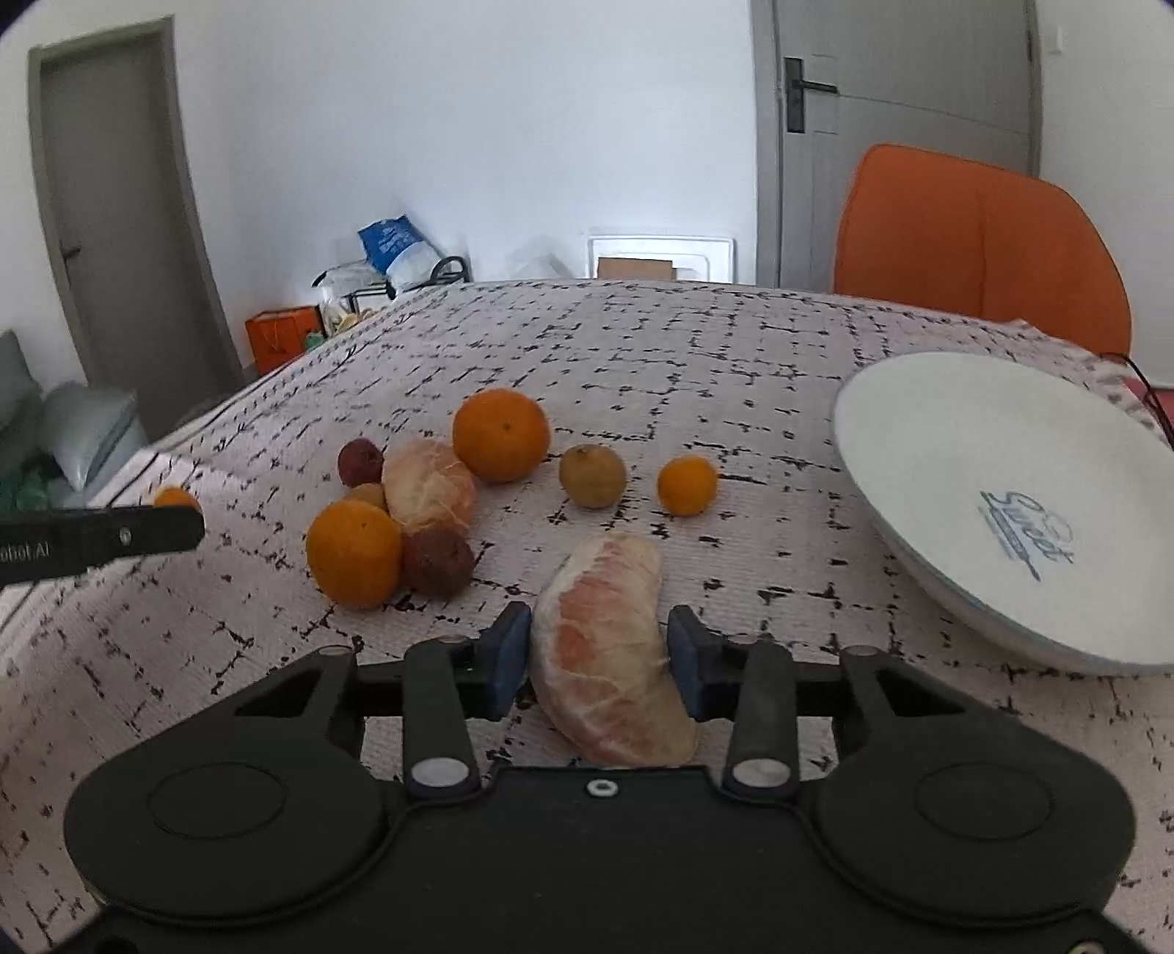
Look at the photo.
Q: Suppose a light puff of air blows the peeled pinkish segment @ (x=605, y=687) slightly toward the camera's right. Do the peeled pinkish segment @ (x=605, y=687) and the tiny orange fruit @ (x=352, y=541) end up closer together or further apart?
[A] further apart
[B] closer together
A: A
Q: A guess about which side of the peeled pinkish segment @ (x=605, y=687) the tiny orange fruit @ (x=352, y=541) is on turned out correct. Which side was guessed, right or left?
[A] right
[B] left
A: B
